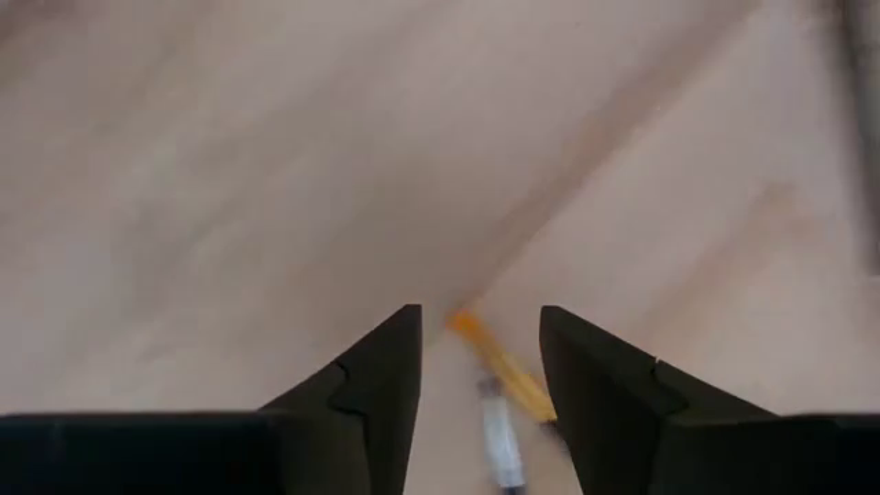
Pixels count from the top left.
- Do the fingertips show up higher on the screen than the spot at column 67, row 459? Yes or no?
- Yes.
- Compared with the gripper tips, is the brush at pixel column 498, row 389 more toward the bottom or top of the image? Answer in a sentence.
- The brush at pixel column 498, row 389 is closer to the bottom edge than the gripper tips.
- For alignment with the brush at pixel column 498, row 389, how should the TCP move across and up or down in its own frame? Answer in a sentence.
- The end effector points straight at the brush at pixel column 498, row 389 after shifting 1 cm right and 3 cm down.
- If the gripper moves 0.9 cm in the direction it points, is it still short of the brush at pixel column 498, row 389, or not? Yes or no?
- yes
